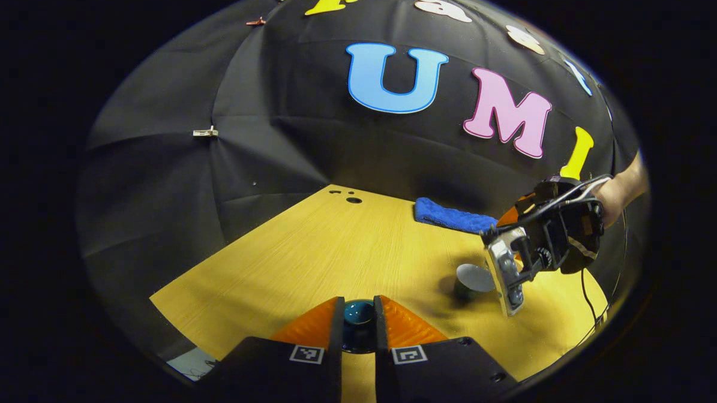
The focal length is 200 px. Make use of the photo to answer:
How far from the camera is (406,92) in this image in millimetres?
513

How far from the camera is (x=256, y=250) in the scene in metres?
0.31

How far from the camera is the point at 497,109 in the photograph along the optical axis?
1.491 ft

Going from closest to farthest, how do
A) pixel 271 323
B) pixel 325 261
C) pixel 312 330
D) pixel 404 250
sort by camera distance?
1. pixel 312 330
2. pixel 271 323
3. pixel 325 261
4. pixel 404 250

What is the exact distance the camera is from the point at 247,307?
187mm

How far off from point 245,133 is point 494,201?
3.279ft

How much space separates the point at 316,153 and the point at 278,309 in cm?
62.6

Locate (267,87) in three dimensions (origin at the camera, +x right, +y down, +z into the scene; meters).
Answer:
(-0.342, -0.503, 0.540)

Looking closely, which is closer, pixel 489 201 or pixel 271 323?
pixel 271 323

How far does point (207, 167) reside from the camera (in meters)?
0.50

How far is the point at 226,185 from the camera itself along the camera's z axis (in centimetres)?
57.4

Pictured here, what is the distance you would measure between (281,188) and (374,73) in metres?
0.60

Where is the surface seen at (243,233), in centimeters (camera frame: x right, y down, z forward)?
(-46.5, 14.3, 66.1)

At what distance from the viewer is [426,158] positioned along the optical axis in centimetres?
62.2

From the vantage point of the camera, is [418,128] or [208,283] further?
[418,128]

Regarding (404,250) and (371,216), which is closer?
(404,250)

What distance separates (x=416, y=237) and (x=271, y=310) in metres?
0.38

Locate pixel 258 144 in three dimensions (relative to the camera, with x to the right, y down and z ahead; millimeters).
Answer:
(-373, -246, 615)

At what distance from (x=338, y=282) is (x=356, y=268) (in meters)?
0.05

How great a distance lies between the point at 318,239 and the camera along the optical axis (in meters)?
0.39

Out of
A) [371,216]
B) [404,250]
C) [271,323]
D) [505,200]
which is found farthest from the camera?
[505,200]

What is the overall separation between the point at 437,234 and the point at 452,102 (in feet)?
1.62

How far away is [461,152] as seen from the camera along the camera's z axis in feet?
1.90
